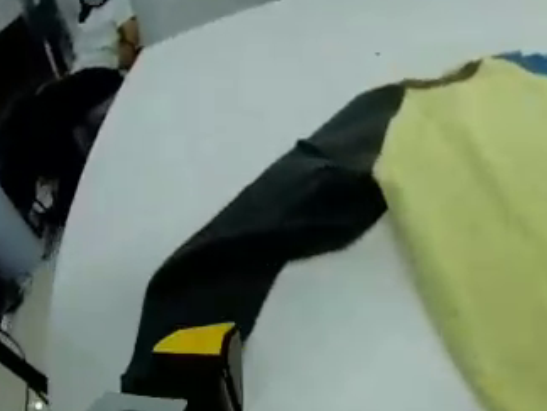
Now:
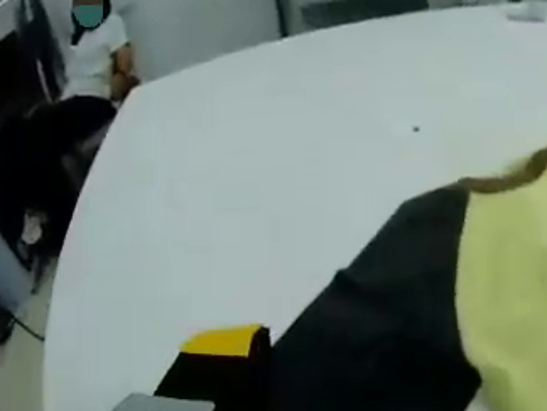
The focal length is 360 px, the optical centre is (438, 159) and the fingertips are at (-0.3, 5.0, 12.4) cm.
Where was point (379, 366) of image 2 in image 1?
[318, 188]
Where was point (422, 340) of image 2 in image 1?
[350, 173]
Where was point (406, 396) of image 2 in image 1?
[331, 208]
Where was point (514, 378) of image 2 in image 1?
[414, 205]
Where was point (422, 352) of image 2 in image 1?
[349, 180]
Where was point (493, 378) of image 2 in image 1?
[398, 205]
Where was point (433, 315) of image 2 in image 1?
[363, 160]
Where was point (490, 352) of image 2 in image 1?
[401, 185]
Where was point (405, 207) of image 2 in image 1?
[356, 99]
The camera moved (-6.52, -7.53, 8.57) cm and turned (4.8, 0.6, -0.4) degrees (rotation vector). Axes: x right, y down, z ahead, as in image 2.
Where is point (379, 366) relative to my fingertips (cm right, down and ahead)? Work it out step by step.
Same point in image 1: (318, 188)
Lens distortion: too large to triangulate
Depth by eye ≈ 18.3 cm
Right of the camera ≈ -3.4 cm
Down from the camera ≈ 12.0 cm
From the fingertips = (right, down, depth) - fingertips = (-3.4, 12.0, 18.3) - (-0.3, 5.0, 12.4) = (-3.1, 7.0, 5.9) cm
If I closed now, would that point be between the fingertips? no
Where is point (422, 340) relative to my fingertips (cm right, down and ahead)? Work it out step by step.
Same point in image 1: (350, 173)
Lens distortion: too large to triangulate
Depth by eye ≈ 19.8 cm
Right of the camera ≈ -0.9 cm
Down from the camera ≈ 10.9 cm
From the fingertips = (right, down, depth) - fingertips = (-0.9, 10.9, 19.8) - (-0.3, 5.0, 12.4) = (-0.6, 5.9, 7.4) cm
If I closed now, would that point be between the fingertips? no
